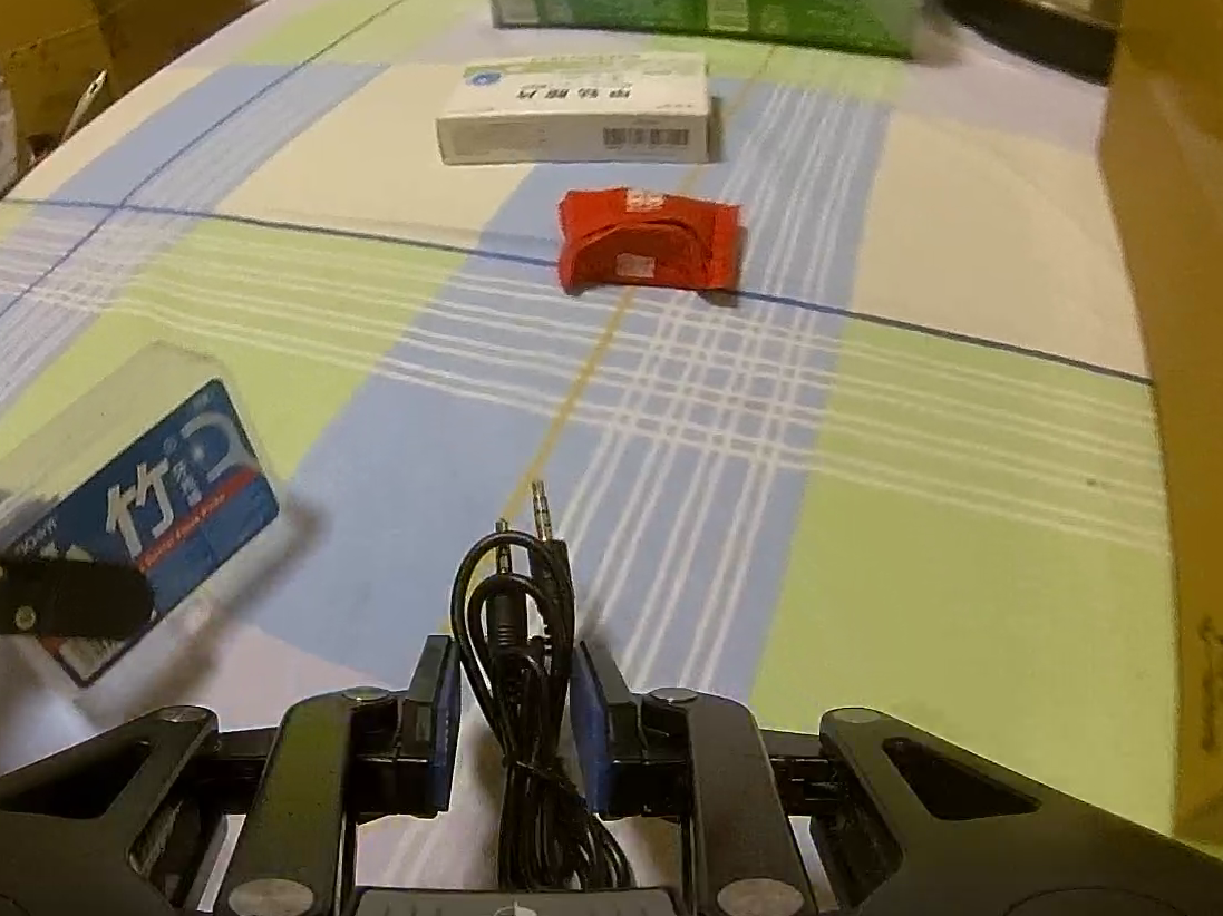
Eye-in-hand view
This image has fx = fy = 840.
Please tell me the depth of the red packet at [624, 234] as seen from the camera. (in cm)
27.7 cm
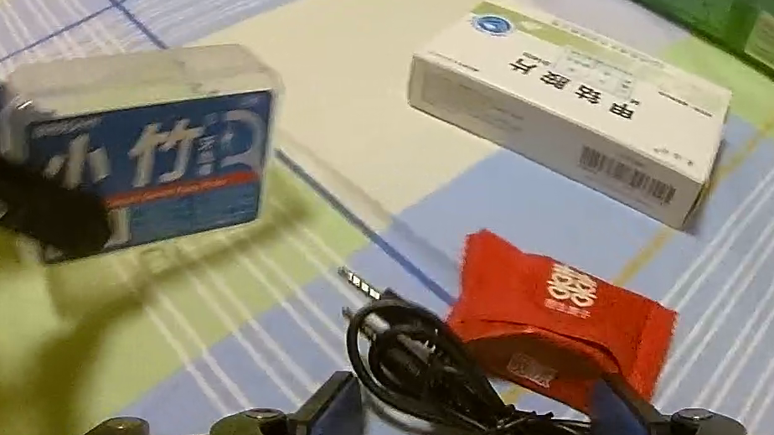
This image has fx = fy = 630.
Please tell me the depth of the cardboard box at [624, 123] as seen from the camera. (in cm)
22.0 cm
